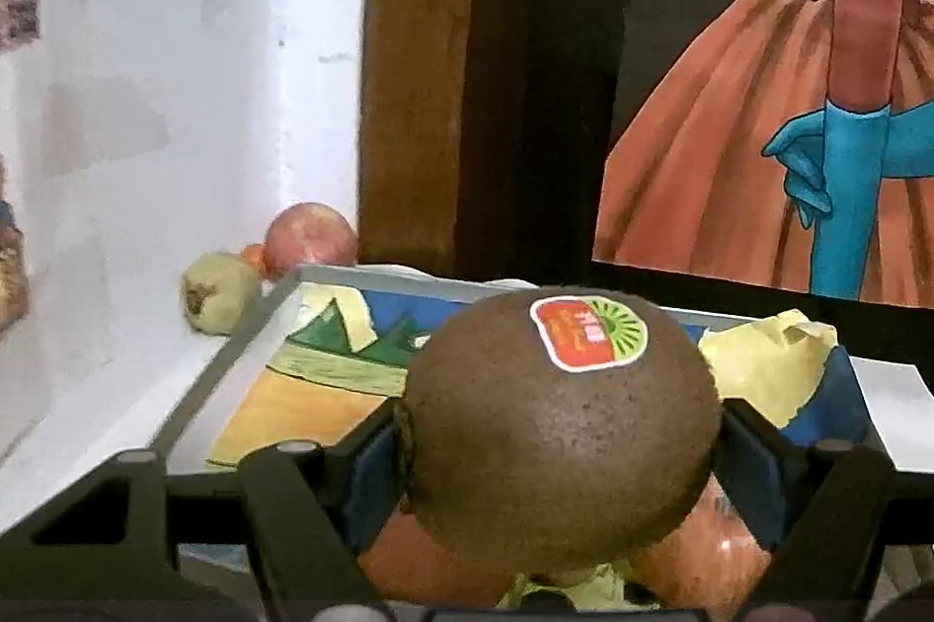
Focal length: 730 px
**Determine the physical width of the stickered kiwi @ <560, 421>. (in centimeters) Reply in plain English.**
The true width of the stickered kiwi @ <560, 421> is 5.7 centimeters.

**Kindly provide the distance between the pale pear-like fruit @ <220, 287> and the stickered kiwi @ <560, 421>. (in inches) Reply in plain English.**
The distance from the pale pear-like fruit @ <220, 287> to the stickered kiwi @ <560, 421> is 14.7 inches.

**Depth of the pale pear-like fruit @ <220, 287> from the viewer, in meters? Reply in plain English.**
The pale pear-like fruit @ <220, 287> sits 0.424 meters from the camera.

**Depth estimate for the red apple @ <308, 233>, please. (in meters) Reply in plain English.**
The camera is separated from the red apple @ <308, 233> by 0.485 meters.

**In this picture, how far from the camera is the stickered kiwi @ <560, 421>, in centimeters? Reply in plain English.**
The camera sees the stickered kiwi @ <560, 421> at a depth of 11.8 centimeters.

